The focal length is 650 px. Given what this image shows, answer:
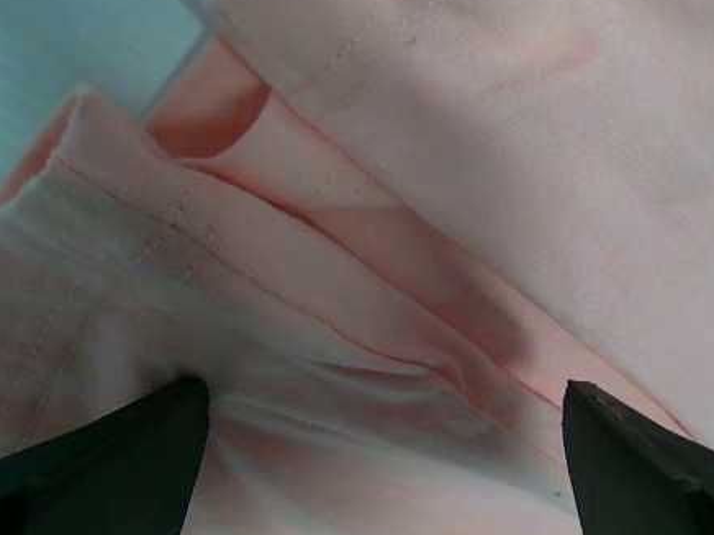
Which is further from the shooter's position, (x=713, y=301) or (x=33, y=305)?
(x=713, y=301)

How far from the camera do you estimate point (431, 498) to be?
6.88 inches

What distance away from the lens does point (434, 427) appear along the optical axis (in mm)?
155

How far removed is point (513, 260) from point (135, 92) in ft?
0.276

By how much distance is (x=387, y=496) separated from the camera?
171 mm

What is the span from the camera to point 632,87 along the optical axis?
132mm

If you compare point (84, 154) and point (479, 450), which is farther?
point (479, 450)

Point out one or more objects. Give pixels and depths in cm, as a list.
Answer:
- layered hem [138, 202]: 11.6 cm

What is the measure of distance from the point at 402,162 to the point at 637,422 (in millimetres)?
66

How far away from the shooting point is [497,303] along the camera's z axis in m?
0.153

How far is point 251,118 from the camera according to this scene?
12.2 centimetres

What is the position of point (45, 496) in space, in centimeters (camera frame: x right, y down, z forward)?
(-4.2, 3.1, 8.6)

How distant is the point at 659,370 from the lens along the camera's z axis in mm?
170

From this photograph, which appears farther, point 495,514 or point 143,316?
point 495,514

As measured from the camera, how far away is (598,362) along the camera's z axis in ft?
0.543

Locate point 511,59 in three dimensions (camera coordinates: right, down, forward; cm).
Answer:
(2.9, -3.9, 12.3)

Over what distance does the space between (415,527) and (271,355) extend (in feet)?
0.254
